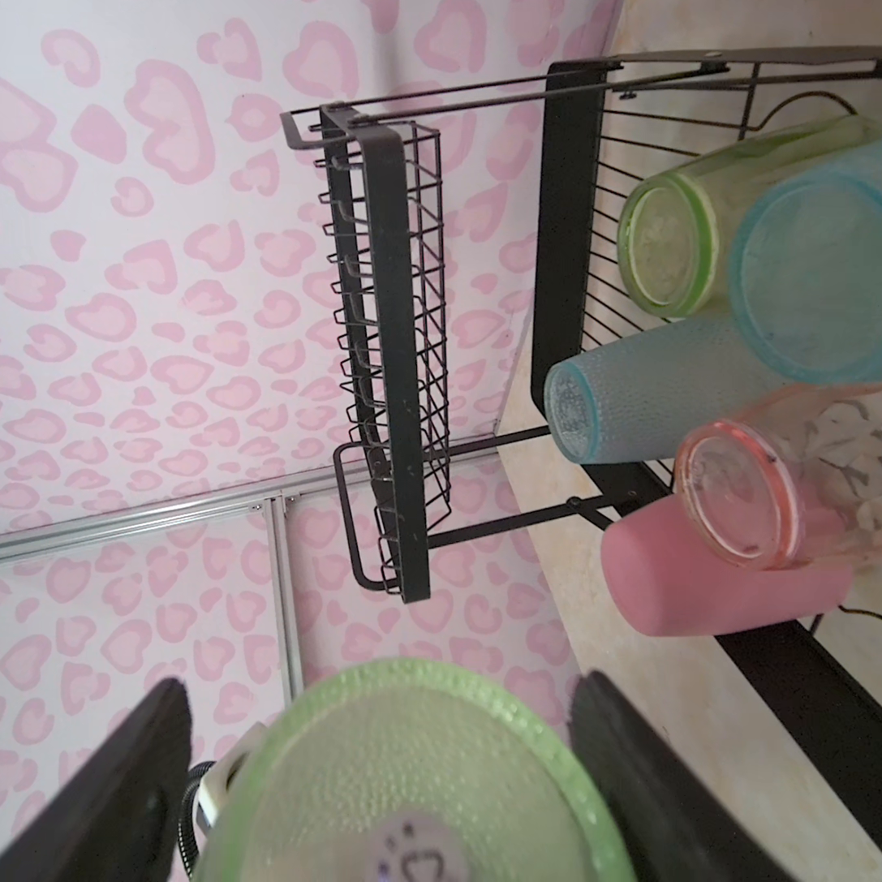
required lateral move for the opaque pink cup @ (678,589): Right
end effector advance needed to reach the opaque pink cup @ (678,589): 15.0 cm
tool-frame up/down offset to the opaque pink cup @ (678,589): Down: 12.1 cm
